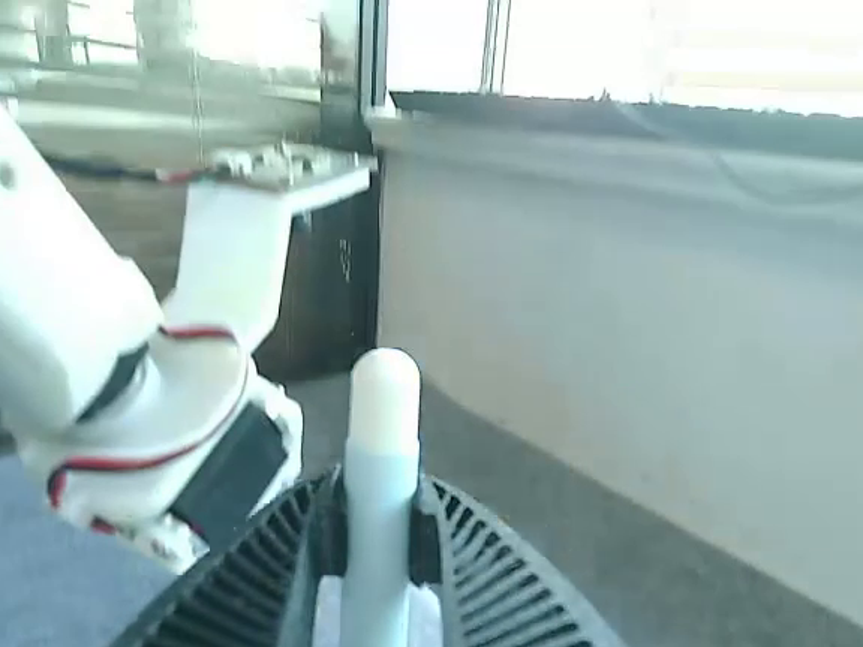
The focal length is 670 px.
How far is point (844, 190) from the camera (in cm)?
38.5
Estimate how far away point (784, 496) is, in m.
0.478
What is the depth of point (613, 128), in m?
0.485
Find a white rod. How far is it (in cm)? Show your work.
Position in the image: (387, 382)
Edges: (348, 533), (408, 535)
Apparent span = √((408 - 348)² + (535 - 533)²) = 60 px
Physical span ≈ 1.1 cm
Distance from the camera = focal length × physical span / apparent span = 670 × 1.1 / 60 = 12.3 cm
